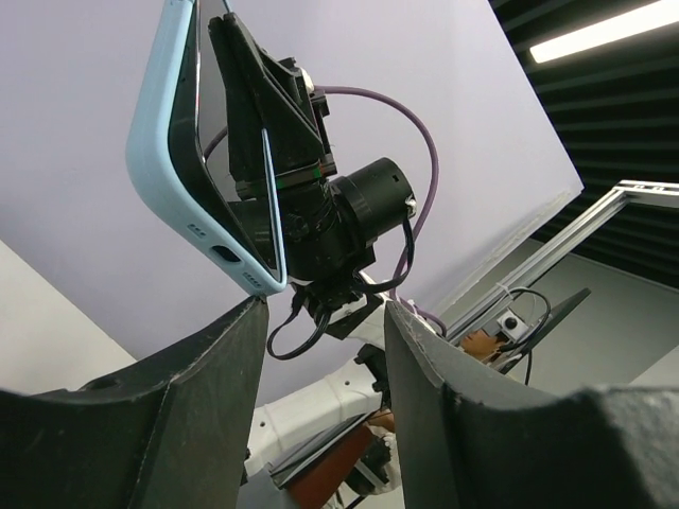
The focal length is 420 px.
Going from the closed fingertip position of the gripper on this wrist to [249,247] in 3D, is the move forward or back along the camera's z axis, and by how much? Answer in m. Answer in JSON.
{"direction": "back", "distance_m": 0.021}

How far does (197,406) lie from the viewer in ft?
0.259

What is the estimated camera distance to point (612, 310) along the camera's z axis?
2.920m

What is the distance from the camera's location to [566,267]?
3581 millimetres

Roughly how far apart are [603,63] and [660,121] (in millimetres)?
408

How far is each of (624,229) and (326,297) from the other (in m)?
3.268

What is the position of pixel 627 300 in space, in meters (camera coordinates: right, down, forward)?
(2.043, 0.291, 2.904)

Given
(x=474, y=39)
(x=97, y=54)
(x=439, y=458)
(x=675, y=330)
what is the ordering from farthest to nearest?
(x=675, y=330) > (x=474, y=39) > (x=97, y=54) > (x=439, y=458)

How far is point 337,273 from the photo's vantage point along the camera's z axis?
345 millimetres

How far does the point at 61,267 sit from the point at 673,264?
3.340 m

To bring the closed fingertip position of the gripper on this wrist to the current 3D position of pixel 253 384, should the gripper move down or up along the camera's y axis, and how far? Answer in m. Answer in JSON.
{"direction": "down", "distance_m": 0.021}

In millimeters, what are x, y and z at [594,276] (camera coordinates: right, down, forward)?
(2049, 135, 3291)

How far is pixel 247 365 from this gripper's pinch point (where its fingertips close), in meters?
0.038

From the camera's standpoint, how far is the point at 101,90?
669 millimetres

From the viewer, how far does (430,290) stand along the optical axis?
0.901 meters

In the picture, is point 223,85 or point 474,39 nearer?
point 223,85

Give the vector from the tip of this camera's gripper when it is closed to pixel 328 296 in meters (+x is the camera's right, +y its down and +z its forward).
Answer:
(-0.002, 0.013, 0.191)

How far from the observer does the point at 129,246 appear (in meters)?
0.733

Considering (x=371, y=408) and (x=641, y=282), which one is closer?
(x=371, y=408)

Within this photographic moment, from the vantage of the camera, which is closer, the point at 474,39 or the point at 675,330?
the point at 474,39

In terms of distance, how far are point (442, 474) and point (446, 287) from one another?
2.867 ft

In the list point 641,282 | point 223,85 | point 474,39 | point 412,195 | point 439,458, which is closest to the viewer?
point 439,458

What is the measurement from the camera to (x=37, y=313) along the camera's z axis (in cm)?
59.4

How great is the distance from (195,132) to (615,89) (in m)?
2.670

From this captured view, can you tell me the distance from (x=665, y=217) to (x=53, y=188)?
10.155 feet

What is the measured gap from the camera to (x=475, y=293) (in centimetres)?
94.4

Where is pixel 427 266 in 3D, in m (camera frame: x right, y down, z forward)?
(0.190, 0.016, 0.886)
